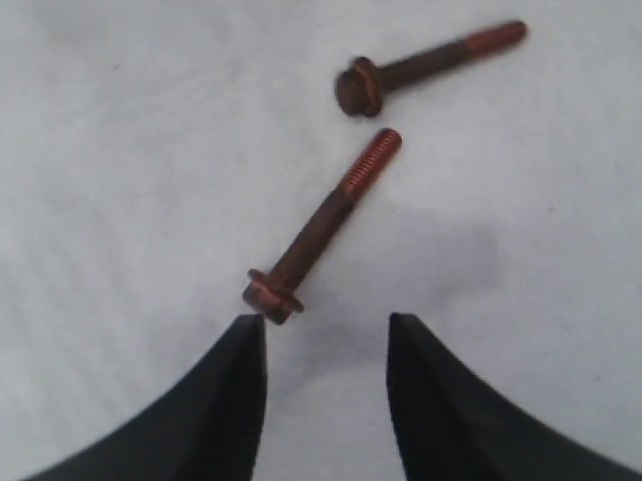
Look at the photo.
Range to the bolt seen at [321, 226] in millimetres? A rough figure will do.
=> 155 millimeters
Where along the depth axis is the spot at [113, 417], counting from the camera in millimetres? A rough figure will do.
=> 149 millimeters
In the actual world, the bolt seen at [321, 226] is how far from the spot at [113, 417] in millimetres? A rough figure will do.
=> 84 millimeters
